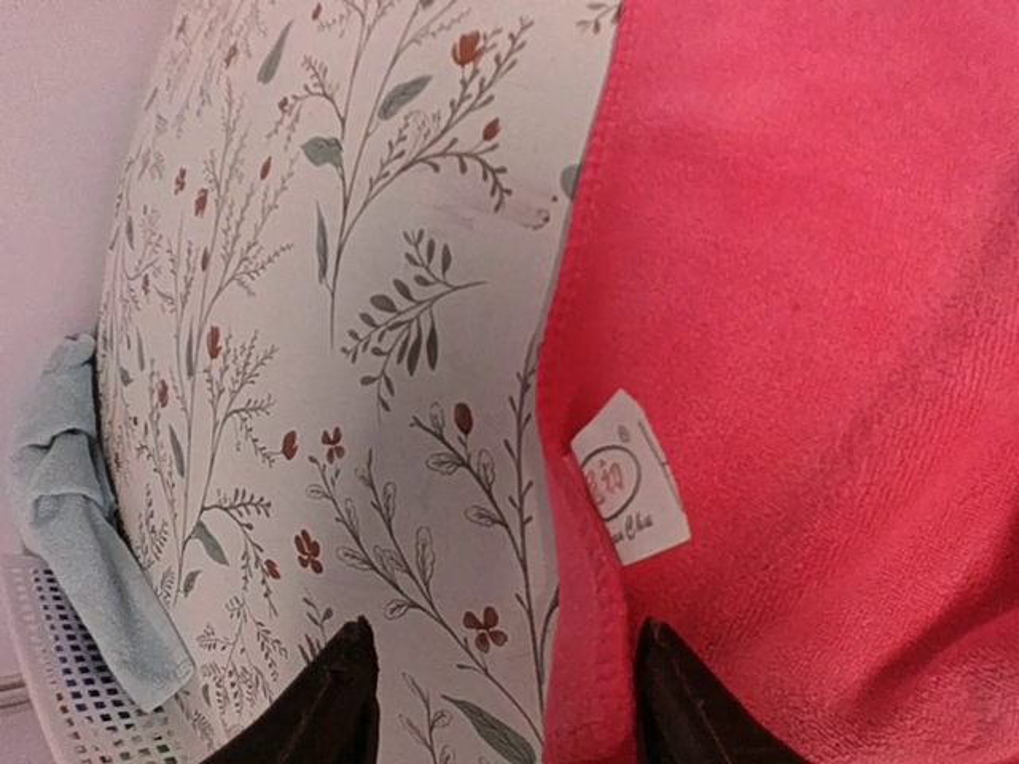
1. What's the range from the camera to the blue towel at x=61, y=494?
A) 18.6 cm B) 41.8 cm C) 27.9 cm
C)
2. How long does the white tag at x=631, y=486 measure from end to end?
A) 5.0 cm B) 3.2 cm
B)
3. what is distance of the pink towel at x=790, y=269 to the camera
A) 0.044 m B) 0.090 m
B)
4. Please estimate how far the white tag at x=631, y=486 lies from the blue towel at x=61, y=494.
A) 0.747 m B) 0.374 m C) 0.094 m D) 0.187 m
B)
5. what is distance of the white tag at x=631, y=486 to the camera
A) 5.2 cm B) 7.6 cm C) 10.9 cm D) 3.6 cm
C)
